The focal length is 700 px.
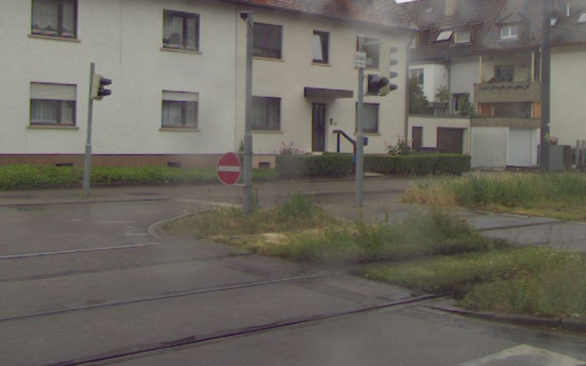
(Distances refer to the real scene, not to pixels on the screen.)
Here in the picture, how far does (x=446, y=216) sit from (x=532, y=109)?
33.9m

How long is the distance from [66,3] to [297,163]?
9.46 m

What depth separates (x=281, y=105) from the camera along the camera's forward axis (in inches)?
1113

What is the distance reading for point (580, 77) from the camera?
4030 cm

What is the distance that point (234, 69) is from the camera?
26568 mm

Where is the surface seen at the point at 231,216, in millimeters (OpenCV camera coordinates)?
(-1072, 561, 12133)

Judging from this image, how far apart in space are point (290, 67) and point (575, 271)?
22893 mm

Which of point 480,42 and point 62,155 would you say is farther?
point 480,42

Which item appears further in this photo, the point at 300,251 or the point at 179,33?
the point at 179,33

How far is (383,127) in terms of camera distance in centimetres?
3235

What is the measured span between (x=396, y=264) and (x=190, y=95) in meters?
19.1

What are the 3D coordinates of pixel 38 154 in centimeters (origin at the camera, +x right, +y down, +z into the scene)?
(-812, -84, 2178)

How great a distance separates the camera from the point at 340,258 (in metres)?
8.17

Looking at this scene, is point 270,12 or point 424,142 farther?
point 424,142

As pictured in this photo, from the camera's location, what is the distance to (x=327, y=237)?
907cm

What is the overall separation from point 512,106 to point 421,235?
36.9 meters

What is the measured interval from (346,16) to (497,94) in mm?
18265

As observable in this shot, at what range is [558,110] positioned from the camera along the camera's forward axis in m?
41.3

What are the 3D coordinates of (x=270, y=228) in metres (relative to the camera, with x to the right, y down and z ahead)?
(-0.37, 0.66, 10.83)

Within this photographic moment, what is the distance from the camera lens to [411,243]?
31.1ft

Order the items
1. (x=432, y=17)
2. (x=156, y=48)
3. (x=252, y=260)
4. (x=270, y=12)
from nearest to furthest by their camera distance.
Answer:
(x=252, y=260), (x=156, y=48), (x=270, y=12), (x=432, y=17)

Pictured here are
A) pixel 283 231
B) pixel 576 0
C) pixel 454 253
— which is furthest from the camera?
pixel 283 231

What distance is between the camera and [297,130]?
94.8 feet
